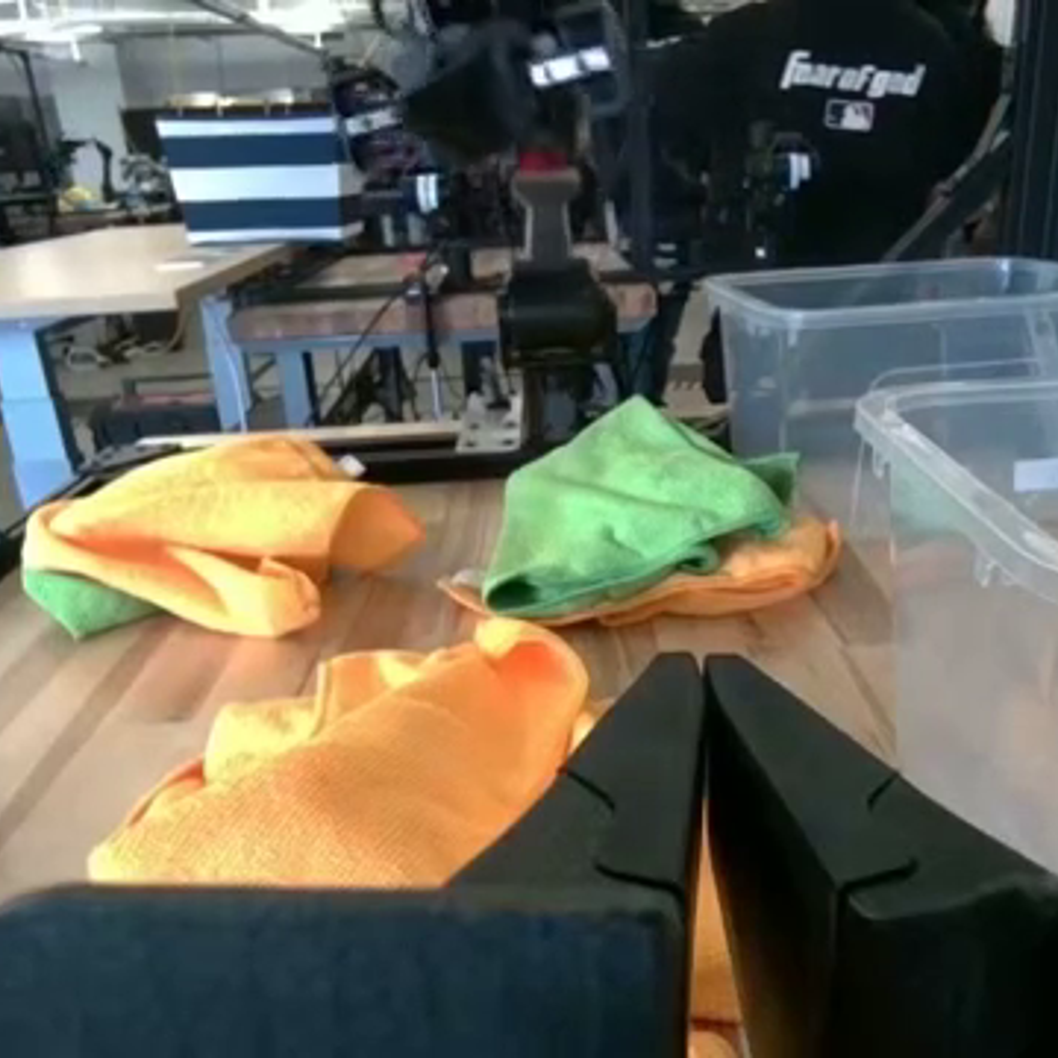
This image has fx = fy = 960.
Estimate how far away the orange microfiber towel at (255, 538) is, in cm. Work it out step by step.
True span ≈ 20.6 cm
Opposite edges: (33, 594), (401, 502)
Span in pixels = sqrt((401 - 33)^2 + (594 - 502)^2) = 379 px
Distance from the camera = focal length * true span / span in pixels = 960 * 20.6 / 379 = 52.2 cm
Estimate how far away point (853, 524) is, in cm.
61.2
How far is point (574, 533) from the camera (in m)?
0.50
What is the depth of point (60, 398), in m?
1.63
